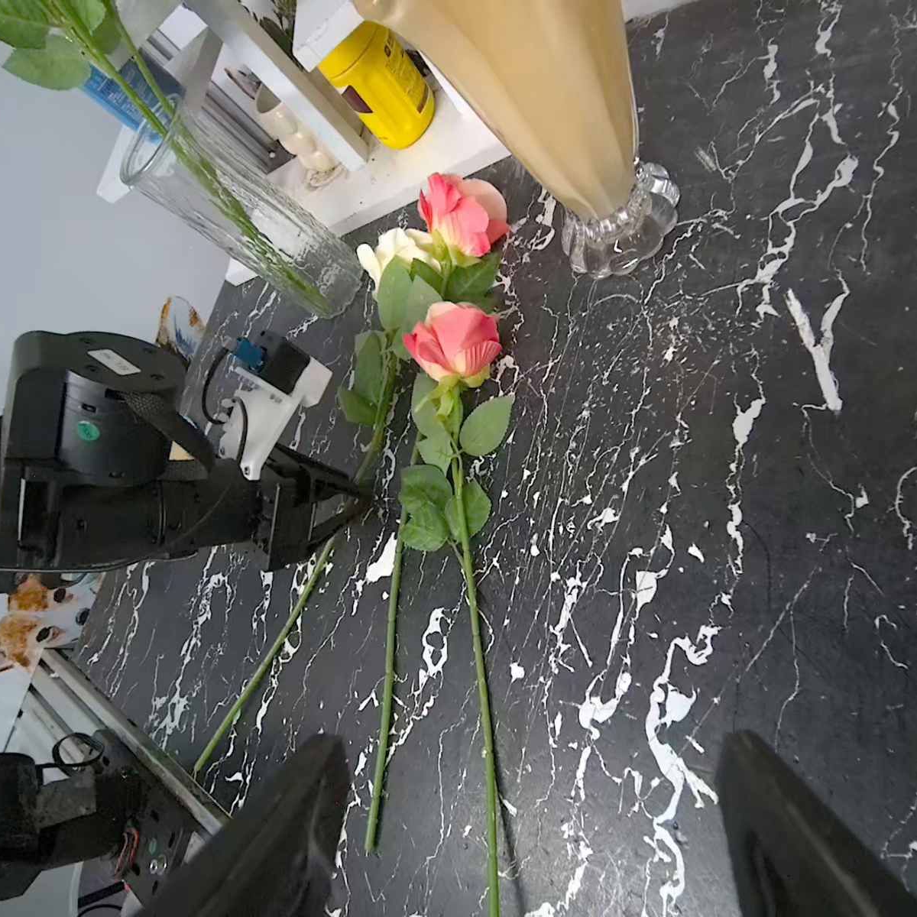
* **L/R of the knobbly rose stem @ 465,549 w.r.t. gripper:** left
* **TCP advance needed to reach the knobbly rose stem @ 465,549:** 246 mm
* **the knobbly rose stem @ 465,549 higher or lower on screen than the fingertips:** higher
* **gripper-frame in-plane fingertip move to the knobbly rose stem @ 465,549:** left: 52 mm, down: 130 mm
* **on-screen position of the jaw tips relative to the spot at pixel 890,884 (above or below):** above
